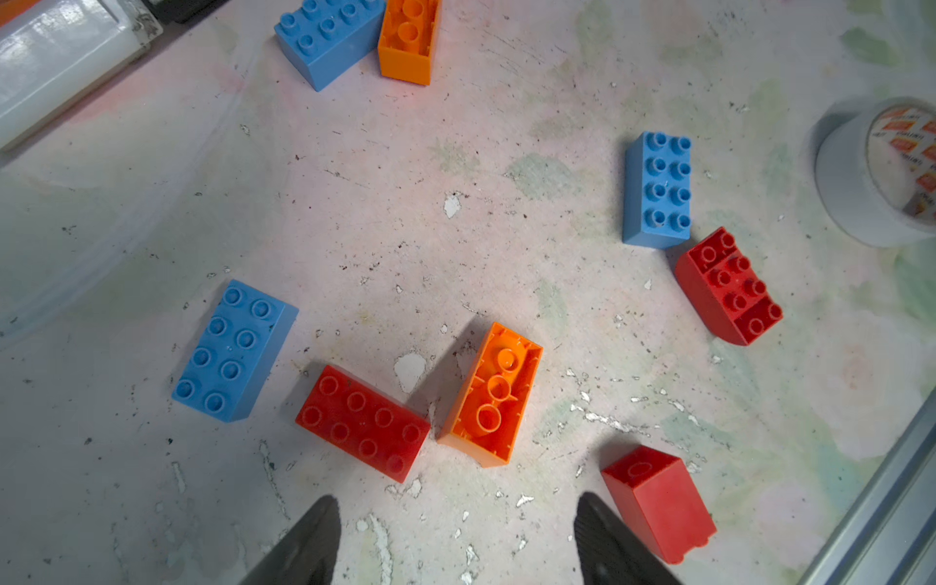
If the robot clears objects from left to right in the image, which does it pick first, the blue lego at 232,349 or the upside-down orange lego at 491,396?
the blue lego
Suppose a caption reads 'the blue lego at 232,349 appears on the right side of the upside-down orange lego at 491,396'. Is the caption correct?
no
